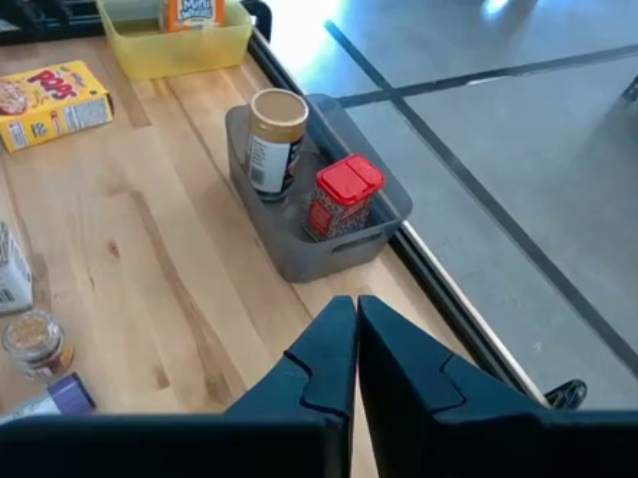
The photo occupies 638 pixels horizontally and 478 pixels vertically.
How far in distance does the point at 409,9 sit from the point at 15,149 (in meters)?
2.785

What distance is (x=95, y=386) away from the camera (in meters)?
0.386

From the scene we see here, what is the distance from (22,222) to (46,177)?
62 millimetres

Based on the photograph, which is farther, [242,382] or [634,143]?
[634,143]

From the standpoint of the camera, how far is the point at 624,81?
109.37 inches

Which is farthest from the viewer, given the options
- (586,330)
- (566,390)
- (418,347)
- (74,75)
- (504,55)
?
(504,55)

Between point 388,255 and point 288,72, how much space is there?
0.315 metres

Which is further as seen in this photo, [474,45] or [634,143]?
[474,45]

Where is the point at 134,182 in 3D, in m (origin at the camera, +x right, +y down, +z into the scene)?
(-0.205, -0.063, 0.521)

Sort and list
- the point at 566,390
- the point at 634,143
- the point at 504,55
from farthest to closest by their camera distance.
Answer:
the point at 504,55, the point at 634,143, the point at 566,390

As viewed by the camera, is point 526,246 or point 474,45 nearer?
point 526,246

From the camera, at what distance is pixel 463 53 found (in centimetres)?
261.2

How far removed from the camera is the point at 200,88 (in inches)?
25.14

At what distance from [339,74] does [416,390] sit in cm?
235.1

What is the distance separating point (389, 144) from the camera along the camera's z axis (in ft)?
6.606

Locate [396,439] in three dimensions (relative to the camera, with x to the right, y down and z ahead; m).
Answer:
(0.012, 0.032, 0.074)

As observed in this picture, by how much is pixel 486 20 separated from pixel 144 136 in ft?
9.622

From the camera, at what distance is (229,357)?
1.390 feet

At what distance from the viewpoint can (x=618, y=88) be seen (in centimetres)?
271.9

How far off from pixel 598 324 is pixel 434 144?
96.7 cm

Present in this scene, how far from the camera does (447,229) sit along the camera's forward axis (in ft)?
5.835

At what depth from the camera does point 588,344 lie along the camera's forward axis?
158.7 centimetres

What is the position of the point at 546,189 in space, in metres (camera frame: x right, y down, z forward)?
(0.998, -0.218, 2.046)
